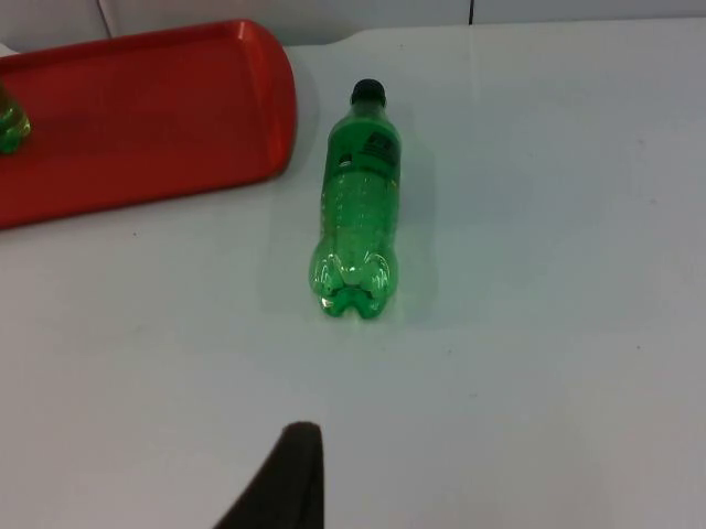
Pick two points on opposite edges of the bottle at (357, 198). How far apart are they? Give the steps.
Physical size ~ 5.6 cm
Edge pixels: (323, 193), (397, 204)
Size in the image = sqrt((397 - 323)**2 + (204 - 193)**2) = 75 px
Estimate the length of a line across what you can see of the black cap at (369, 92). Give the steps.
Physical size ~ 2.7 cm
Edge pixels: (353, 91), (384, 93)
Size in the image = sqrt((384 - 353)**2 + (93 - 91)**2) = 31 px
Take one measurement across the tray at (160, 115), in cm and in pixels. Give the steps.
Physical size ~ 25.5 cm
Edge pixels: (27, 138), (293, 91)
Size in the image = sqrt((293 - 27)**2 + (138 - 91)**2) = 270 px
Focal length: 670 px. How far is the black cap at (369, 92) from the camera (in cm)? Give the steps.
Distance from the camera = focal length * physical size / size in the image = 670 * 2.7 / 31 = 58.4 cm
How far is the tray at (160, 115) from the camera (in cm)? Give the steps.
Distance from the camera = focal length * physical size / size in the image = 670 * 25.5 / 270 = 63.3 cm
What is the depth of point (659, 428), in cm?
42.0
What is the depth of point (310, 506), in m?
0.09
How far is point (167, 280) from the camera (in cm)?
51.9
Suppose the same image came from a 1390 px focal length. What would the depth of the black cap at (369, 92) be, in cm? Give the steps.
Distance from the camera = focal length * physical size / size in the image = 1390 * 2.7 / 31 = 121.1 cm
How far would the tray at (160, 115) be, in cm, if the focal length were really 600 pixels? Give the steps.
Distance from the camera = focal length * physical size / size in the image = 600 * 25.5 / 270 = 56.7 cm
